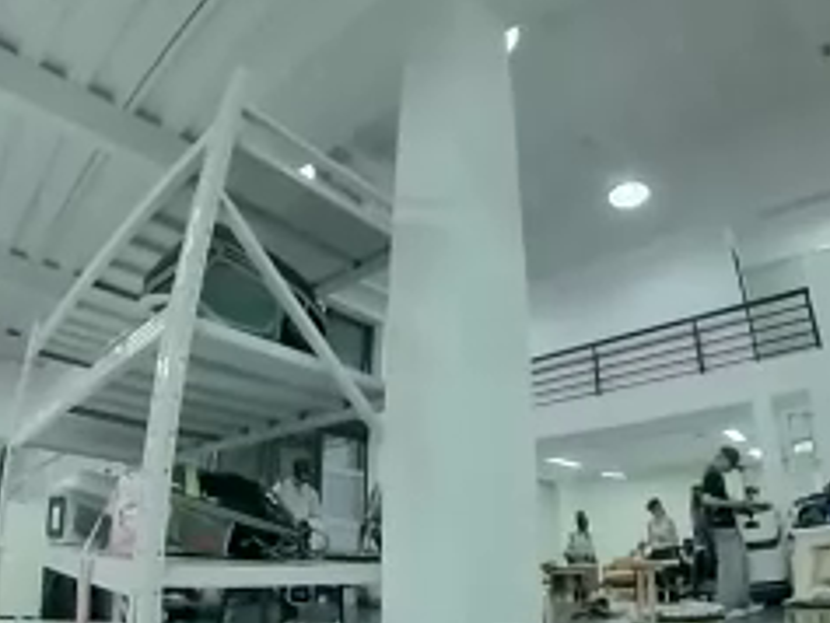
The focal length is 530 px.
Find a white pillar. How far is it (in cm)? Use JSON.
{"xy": [471, 334], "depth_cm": 104.3}
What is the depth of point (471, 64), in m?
1.24
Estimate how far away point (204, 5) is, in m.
1.73
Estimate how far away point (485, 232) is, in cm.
112.2
